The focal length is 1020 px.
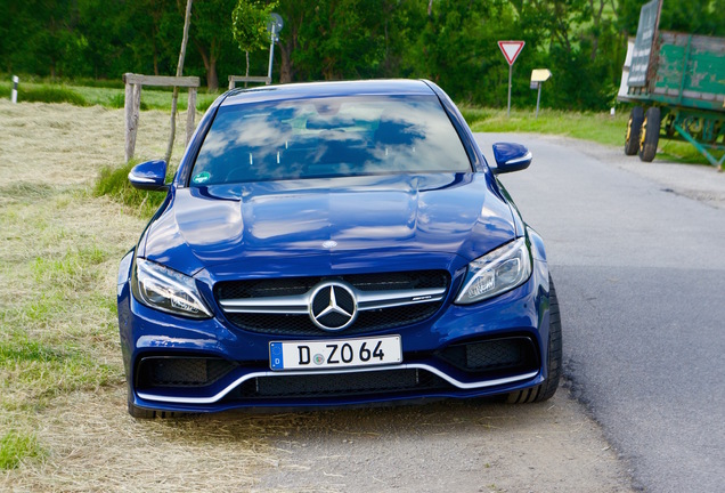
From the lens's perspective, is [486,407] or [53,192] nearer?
[486,407]

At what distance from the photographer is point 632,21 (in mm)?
50406

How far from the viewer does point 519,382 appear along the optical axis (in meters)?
3.99

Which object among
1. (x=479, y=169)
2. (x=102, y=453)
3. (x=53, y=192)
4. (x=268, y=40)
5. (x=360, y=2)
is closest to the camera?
(x=102, y=453)

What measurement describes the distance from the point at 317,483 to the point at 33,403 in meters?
1.51

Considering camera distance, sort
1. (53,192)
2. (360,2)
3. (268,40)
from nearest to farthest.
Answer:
(53,192)
(268,40)
(360,2)

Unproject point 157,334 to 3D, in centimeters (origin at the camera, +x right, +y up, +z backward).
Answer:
(-78, -34, -388)

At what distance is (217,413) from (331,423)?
52 centimetres

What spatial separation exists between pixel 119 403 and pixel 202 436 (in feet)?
1.89

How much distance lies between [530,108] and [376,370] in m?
66.3

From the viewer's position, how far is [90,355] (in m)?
5.12

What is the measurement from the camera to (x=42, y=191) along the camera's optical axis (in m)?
11.6

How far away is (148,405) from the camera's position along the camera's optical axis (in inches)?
157

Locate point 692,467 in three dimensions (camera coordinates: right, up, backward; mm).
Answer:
(1169, -781, -3605)

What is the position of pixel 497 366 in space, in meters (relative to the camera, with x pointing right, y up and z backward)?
(0.53, -0.47, -3.97)

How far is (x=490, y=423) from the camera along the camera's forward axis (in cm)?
414

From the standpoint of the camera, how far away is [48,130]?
2012 cm

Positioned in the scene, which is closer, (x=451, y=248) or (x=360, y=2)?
(x=451, y=248)

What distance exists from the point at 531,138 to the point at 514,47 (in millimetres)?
7322

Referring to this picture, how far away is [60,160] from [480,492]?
13004 millimetres

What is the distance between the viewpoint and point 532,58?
79.4 meters

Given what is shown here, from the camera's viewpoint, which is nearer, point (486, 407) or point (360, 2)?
point (486, 407)

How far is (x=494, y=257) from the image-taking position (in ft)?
13.0
